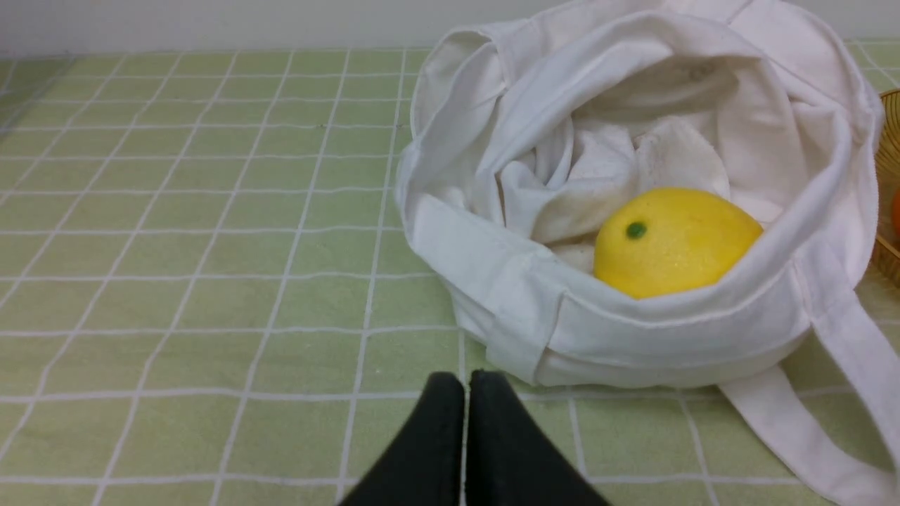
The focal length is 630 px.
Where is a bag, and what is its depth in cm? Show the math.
Pixel: (633, 337)
Edges: (414, 252), (871, 252)
Apparent size = 871 − 414 = 457 px
Actual size ≈ 16.8 cm
Depth = focal length × actual size ÷ apparent size = 630 × 16.8 ÷ 457 = 23.2 cm
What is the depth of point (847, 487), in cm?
24.5
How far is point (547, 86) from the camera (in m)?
0.292
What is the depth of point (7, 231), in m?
0.373
